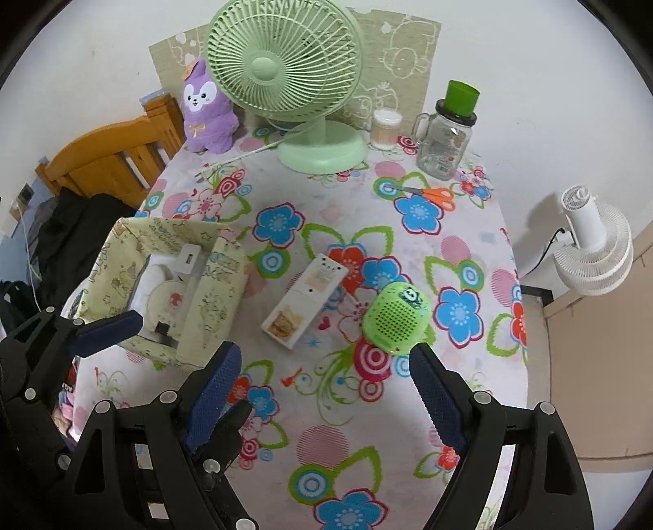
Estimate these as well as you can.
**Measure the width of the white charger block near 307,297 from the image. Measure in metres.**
0.045 m.

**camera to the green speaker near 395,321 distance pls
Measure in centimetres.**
29.4 cm.

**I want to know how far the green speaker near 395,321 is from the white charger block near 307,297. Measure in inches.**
4.4 in.

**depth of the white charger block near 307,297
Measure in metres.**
0.297 m.

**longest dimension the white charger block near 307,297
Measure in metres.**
0.120 m.

